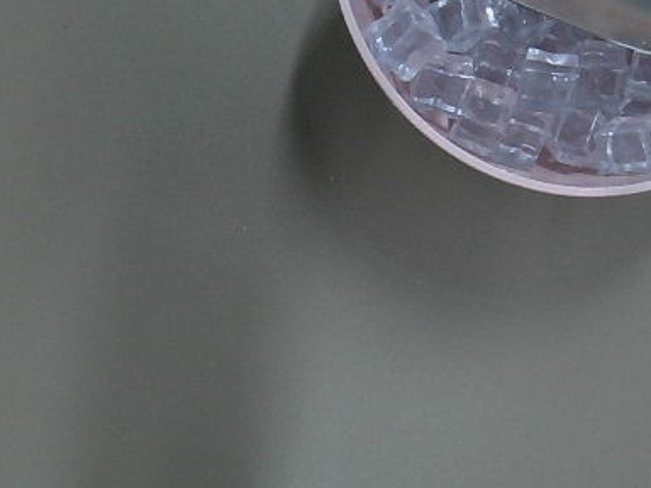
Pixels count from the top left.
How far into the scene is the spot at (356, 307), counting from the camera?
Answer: 386 mm.
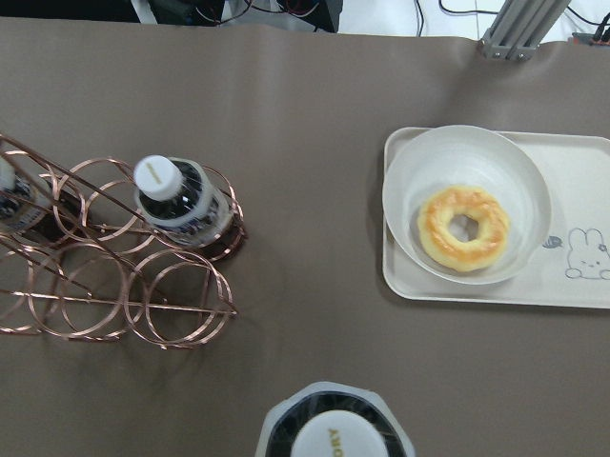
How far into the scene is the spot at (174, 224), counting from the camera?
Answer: 353 mm.
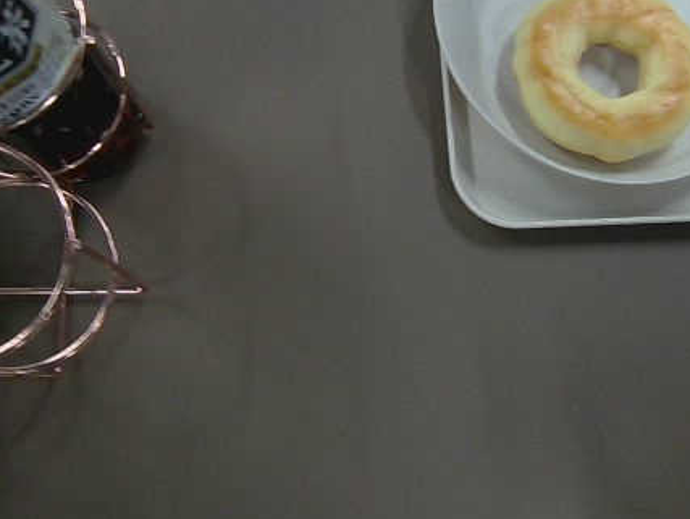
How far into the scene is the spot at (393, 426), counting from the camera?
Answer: 385 mm.
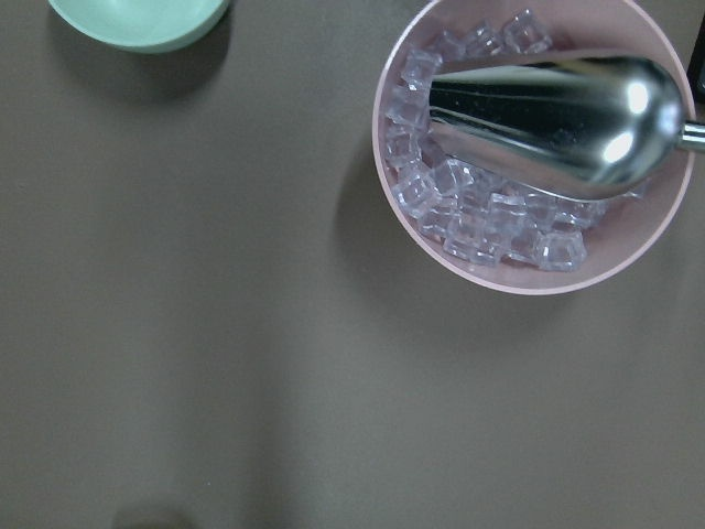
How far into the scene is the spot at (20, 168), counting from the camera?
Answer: 377 mm.
